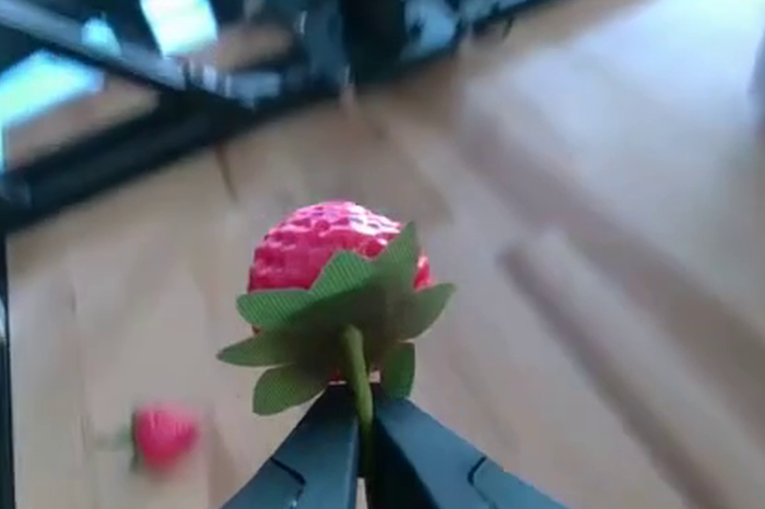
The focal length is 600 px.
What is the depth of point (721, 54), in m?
0.432
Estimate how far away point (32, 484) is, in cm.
34.2
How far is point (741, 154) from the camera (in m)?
0.372
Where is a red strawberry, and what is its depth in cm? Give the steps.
Location: (162, 421)
Endpoints: (132, 436), (197, 436)
Size in pixels = 197 - 132 = 65 px
True size ≈ 3.5 cm
Distance from the camera = focal length * true size / size in pixels = 600 * 3.5 / 65 = 32.3 cm
